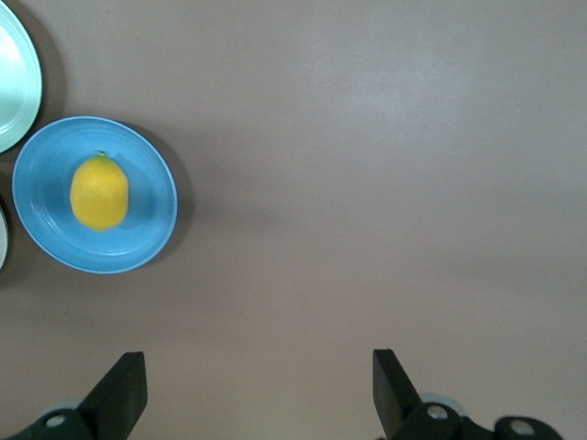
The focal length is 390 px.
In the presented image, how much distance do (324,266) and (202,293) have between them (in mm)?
174

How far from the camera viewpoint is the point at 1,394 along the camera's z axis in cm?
56.8

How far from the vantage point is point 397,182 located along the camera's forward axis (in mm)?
501

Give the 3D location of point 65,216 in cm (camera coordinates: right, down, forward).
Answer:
(-29.1, -0.5, 48.3)

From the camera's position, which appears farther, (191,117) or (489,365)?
(489,365)

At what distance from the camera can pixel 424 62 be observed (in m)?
0.460

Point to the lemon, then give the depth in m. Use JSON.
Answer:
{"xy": [100, 191], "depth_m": 0.426}

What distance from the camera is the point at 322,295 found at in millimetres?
544

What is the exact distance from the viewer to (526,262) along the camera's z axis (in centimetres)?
54.3

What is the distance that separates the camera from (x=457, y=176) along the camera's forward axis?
503 millimetres

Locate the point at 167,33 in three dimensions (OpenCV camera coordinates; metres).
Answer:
(-0.146, -0.216, 0.438)

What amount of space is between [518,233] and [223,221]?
0.401m

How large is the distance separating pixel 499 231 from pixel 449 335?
168 millimetres

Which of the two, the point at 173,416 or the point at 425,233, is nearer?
the point at 425,233

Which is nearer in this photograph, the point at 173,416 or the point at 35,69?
the point at 35,69

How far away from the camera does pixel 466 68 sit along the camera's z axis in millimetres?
464

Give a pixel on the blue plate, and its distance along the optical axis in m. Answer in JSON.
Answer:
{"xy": [149, 229], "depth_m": 0.490}

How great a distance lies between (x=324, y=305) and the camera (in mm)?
549

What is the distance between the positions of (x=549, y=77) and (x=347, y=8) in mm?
261
